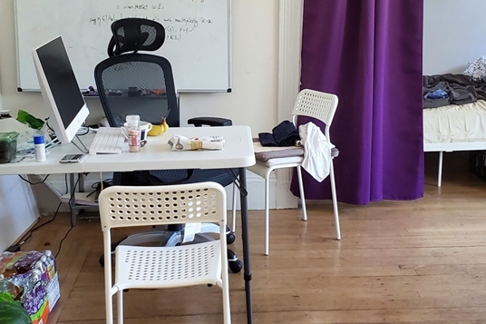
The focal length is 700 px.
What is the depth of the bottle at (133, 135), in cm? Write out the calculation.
Edge pixels: (131, 115), (133, 152)
Actual size: about 14.3 cm
Size in pixels = sqrt((133 - 131)^2 + (152 - 115)^2) = 37 px
Depth = focal length * actual size / size in pixels = 700 * 14.3 / 37 = 270.5 cm
